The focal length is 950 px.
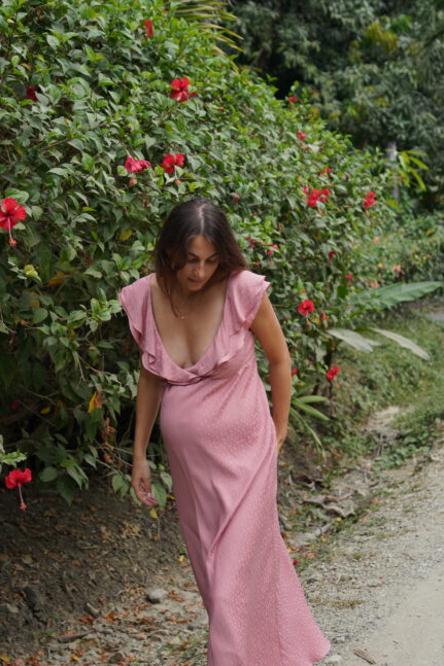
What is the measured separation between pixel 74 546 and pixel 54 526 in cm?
15

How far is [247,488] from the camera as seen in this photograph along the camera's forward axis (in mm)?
2912

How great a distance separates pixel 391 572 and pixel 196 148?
2.26m

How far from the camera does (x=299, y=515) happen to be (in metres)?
5.97

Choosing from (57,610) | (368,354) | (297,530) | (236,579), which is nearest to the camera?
(236,579)

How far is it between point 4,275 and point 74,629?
6.13ft

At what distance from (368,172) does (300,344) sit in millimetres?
1843

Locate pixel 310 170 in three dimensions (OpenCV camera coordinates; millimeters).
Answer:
(572, -1050, 6137)

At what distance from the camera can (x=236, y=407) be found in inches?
116

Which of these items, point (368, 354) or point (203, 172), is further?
point (368, 354)

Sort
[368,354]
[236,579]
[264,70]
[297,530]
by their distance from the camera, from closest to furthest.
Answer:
[236,579] → [297,530] → [368,354] → [264,70]

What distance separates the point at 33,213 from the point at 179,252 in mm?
793

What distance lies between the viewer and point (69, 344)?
363cm

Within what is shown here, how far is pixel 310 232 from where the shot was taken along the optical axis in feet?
20.9

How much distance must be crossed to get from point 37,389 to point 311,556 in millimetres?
1961

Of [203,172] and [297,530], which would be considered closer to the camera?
[203,172]

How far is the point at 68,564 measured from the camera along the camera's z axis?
471cm

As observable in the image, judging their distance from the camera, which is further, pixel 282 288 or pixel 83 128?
pixel 282 288

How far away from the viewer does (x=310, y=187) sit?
6034mm

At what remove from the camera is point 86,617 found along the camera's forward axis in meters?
4.52

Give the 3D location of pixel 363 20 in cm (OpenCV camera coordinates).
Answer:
(253, -561, 1704)

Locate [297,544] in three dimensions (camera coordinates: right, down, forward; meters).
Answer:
(0.44, 1.23, 5.51)

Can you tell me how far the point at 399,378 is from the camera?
9.28 m
